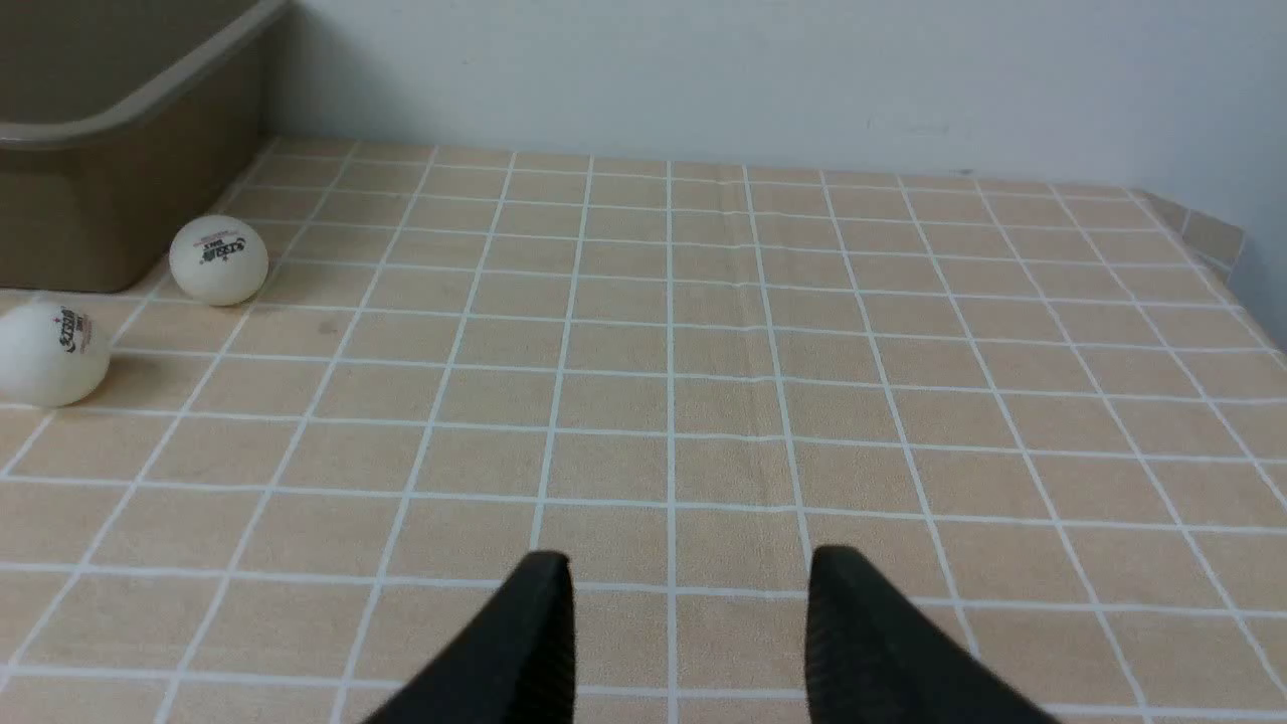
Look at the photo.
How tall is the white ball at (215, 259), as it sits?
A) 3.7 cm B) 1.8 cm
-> A
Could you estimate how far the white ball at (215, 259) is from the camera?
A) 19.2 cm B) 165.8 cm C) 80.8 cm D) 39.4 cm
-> D
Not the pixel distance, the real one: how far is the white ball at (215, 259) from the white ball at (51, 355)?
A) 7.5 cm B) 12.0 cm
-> A
